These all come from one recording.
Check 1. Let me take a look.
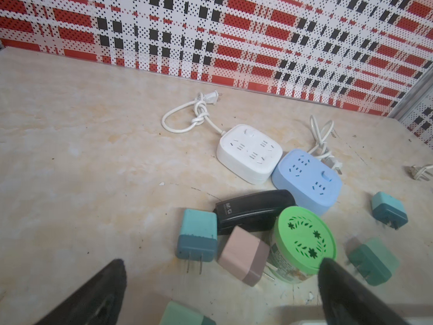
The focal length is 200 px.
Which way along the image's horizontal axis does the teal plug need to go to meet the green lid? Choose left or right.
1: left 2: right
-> 2: right
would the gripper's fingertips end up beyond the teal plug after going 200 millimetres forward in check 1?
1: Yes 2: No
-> 1: Yes
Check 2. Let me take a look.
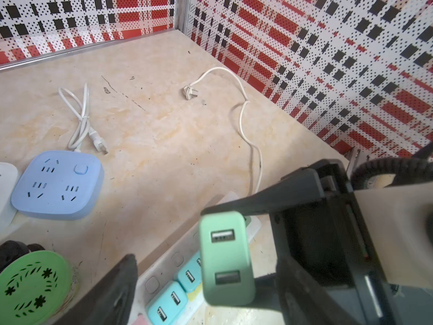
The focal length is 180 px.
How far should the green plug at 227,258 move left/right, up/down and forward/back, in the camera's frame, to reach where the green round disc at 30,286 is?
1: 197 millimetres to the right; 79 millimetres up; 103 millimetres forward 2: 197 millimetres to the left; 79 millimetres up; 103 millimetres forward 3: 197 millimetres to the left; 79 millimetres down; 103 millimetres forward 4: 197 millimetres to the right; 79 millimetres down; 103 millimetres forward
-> 3: 197 millimetres to the left; 79 millimetres down; 103 millimetres forward
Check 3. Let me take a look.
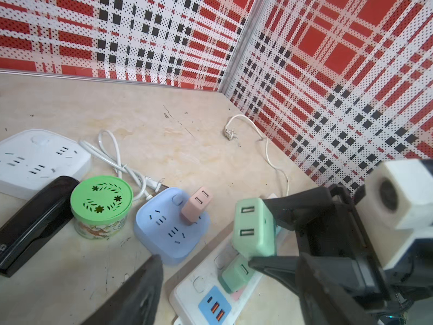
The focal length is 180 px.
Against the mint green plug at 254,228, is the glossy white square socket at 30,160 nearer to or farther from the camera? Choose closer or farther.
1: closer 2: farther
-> 2: farther
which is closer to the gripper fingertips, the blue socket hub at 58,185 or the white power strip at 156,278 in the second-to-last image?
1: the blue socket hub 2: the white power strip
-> 2: the white power strip
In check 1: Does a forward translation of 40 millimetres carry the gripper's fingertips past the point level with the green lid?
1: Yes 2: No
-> 2: No
